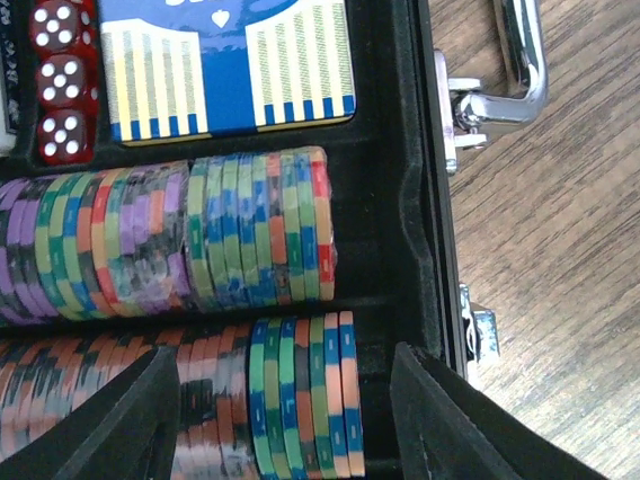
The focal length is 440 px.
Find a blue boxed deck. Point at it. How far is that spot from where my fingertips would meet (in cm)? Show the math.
Where the fingertips would meet: at (286, 374), depth ~ 9.5 cm
Blue boxed deck: at (225, 41), depth ~ 11.7 cm
Forward = object depth - fingertip depth = 11.7 - 9.5 = 2.2 cm
Right of the fingertips ~ -1.6 cm
Down from the fingertips ~ -8.0 cm
Total distance = sqrt(forward**2 + right**2 + down**2) = sqrt(2.2**2 + (-1.6)**2 + (-8.0)**2) = 8.4 cm
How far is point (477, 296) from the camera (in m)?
0.138
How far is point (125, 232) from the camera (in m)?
0.100
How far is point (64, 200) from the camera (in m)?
0.105
